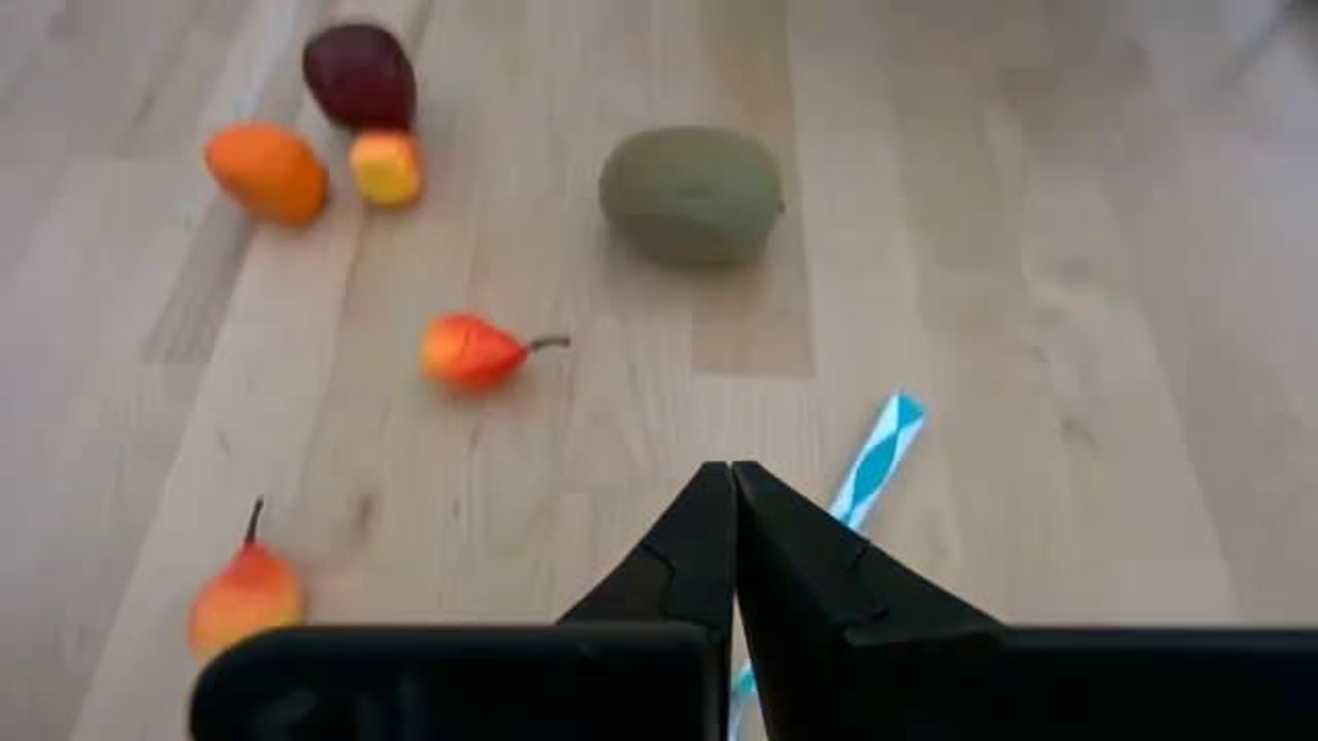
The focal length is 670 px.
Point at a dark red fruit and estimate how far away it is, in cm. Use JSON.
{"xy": [359, 75], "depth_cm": 29.2}
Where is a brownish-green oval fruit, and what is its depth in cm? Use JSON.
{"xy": [688, 182], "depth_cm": 25.3}
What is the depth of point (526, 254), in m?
0.292
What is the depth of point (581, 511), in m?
0.238
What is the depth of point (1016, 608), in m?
0.224
